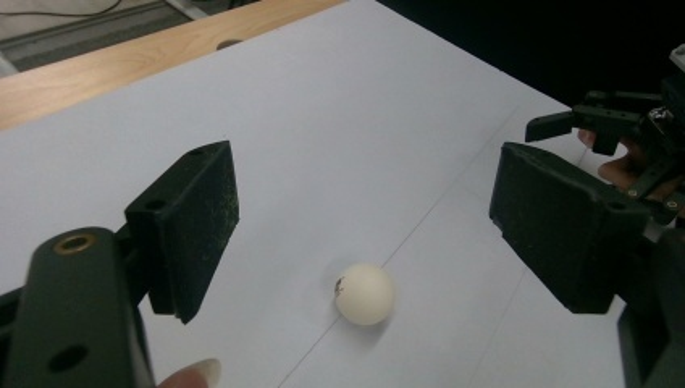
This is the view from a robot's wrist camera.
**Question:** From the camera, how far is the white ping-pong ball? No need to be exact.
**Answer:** About 9 inches

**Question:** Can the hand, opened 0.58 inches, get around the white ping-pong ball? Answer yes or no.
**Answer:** No

